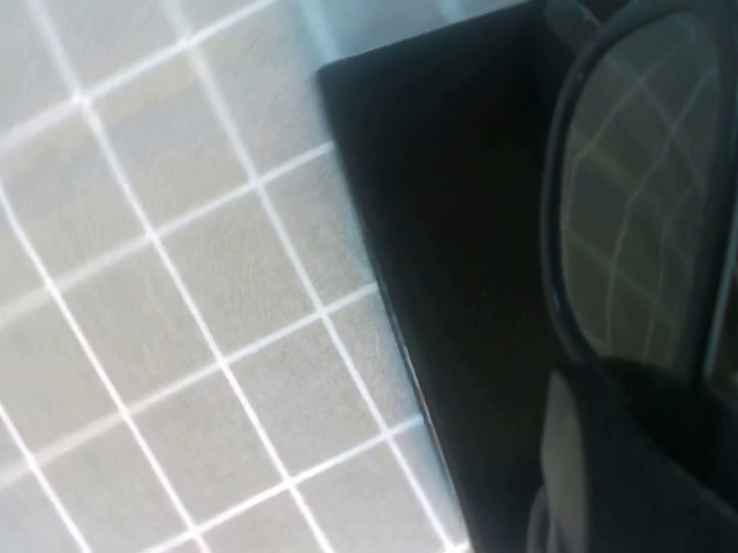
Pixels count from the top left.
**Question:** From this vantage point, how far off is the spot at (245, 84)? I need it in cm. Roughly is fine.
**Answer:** 23 centimeters

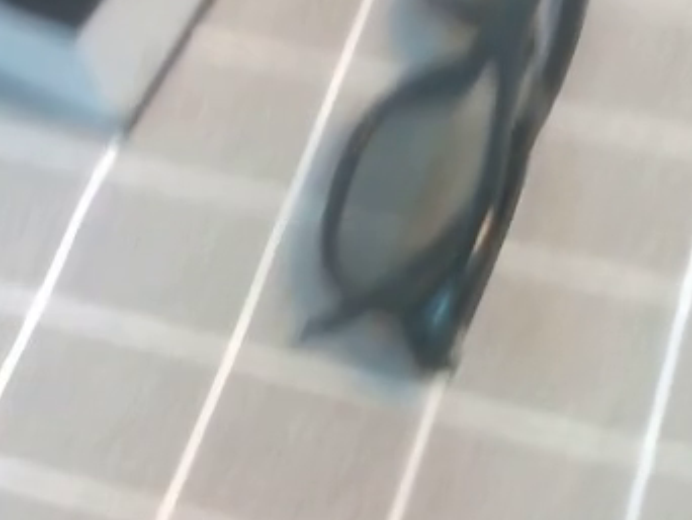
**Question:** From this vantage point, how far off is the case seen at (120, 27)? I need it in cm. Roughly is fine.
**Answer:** 30 centimeters

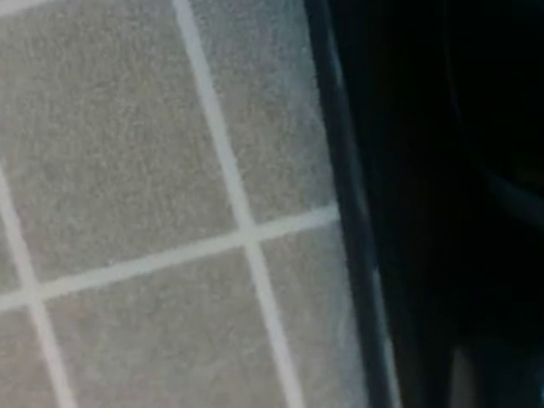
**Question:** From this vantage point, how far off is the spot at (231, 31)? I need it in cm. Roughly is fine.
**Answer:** 17 centimeters

